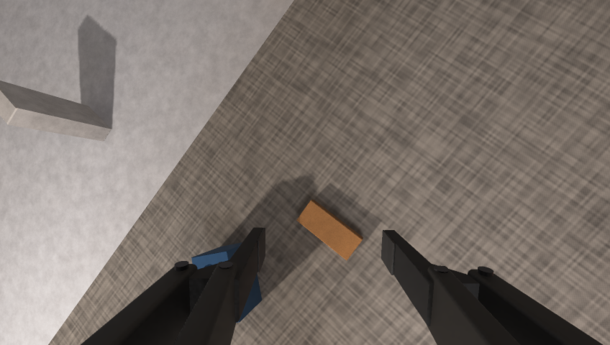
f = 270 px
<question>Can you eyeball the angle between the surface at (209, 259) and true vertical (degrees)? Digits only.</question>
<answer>90</answer>
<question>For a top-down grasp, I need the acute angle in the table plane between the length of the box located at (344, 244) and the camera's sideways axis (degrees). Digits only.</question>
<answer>36</answer>
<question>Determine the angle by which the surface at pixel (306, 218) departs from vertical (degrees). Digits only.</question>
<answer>90</answer>
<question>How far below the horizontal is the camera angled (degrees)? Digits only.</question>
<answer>75</answer>
